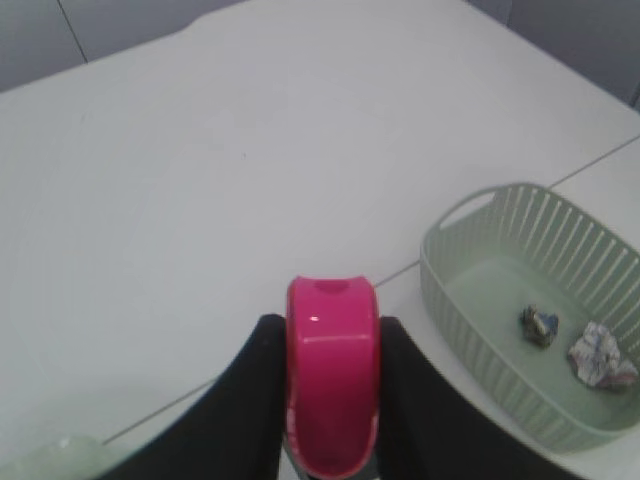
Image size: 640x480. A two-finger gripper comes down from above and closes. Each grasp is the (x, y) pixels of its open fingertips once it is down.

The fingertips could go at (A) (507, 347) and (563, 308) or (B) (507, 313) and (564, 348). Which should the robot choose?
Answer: A

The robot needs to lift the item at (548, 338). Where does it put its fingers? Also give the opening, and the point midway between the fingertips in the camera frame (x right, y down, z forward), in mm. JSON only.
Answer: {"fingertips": [[524, 360], [547, 302]], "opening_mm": 68, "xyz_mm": [200, 100, 462]}

